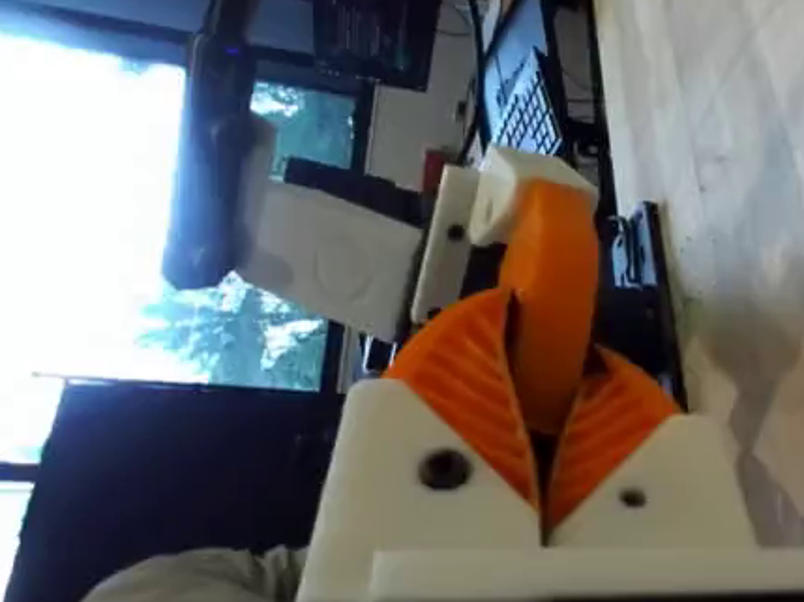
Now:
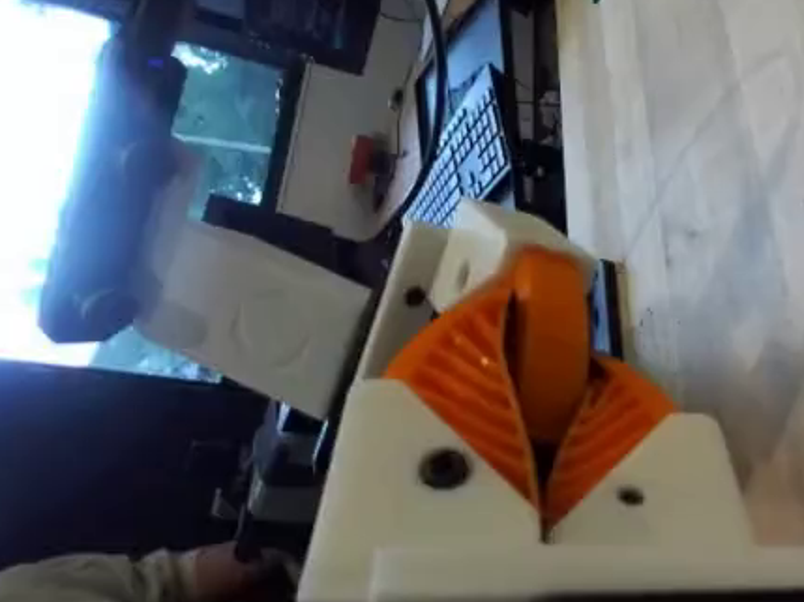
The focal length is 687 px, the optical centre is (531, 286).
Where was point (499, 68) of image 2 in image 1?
[543, 50]
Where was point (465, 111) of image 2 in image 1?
[517, 97]
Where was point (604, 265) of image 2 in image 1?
[646, 206]
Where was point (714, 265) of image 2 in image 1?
[741, 184]
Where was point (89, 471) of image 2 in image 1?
[209, 476]
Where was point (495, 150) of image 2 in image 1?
[546, 128]
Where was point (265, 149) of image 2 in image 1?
hidden
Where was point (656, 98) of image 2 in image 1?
[682, 47]
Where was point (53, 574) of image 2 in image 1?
[185, 561]
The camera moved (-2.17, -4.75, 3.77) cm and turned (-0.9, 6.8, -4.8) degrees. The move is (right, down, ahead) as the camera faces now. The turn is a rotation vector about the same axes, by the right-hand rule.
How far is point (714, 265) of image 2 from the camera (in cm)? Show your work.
Same point in image 1: (741, 184)
Lens distortion: small
Corrected for the turn = (741, 184) rotated by (0.9, -6.8, 4.8) degrees = (663, 190)
Parallax in y = 190 - 265 = -75 px
Pixels from centre = 190 - 286 = -96 px
Depth = (focal length * move down - pixels from centre * move ahead) / parallax = (687 * (-4.75) - (-96) * 3.77) / (-75) = (-3263.25 - (-361.92)) / (-75) = -2901.33 / (-75) = 38.7 cm
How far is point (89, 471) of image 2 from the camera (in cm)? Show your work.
Same point in image 1: (209, 476)
Lens distortion: small
Corrected for the turn = (209, 476) rotated by (0.9, -6.8, 4.8) degrees = (89, 444)
Parallax in y = 444 - 471 = -27 px
Pixels from centre = 444 - 286 = 158 px
Depth = (focal length * move down - pixels from centre * move ahead) / parallax = (687 * (-4.75) - 158 * 3.77) / (-27) = (-3263.25 - 595.66) / (-27) = -3858.91 / (-27) = 142.9 cm
